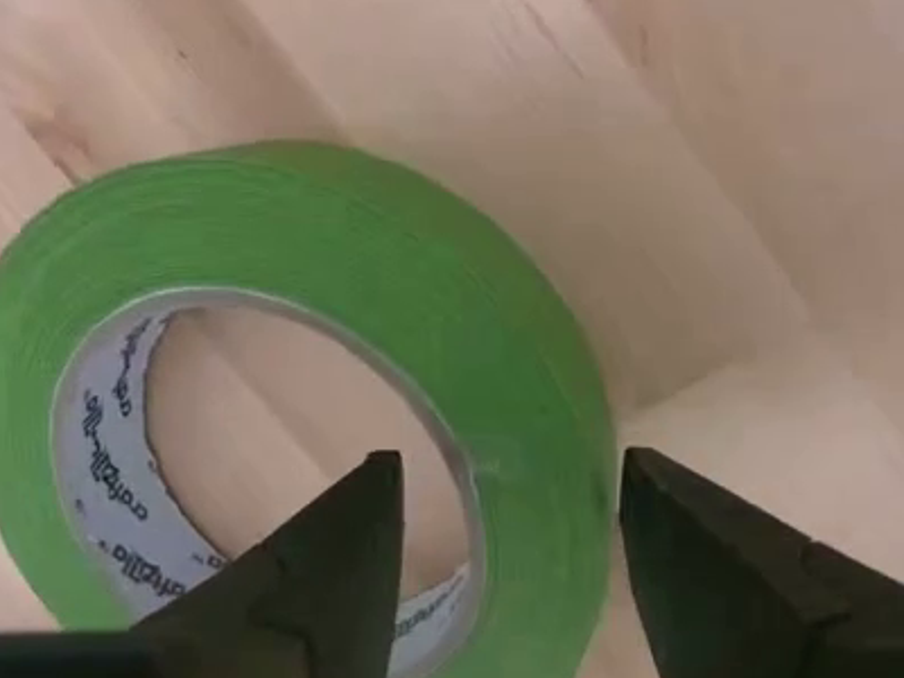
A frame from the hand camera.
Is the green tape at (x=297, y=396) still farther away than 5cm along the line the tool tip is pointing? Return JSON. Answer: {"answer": false}
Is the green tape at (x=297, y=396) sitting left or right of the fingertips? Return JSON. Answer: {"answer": "left"}
